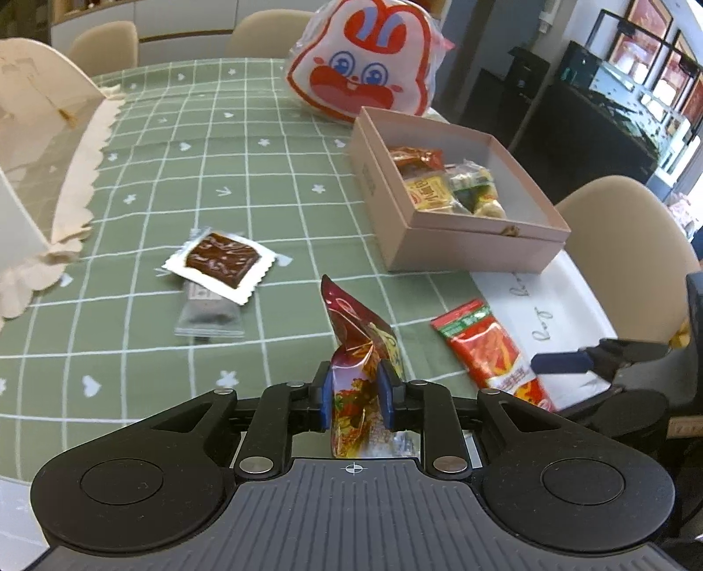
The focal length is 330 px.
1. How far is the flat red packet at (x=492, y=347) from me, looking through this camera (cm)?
About 24.7 centimeters
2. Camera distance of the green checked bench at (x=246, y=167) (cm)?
About 33.3 centimeters
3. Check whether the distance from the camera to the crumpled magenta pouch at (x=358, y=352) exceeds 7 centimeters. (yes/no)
Yes
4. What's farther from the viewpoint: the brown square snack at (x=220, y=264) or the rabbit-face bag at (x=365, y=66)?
The rabbit-face bag
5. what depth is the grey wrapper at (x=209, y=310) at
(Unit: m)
About 0.221 meters
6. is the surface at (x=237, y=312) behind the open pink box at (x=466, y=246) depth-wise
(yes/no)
No
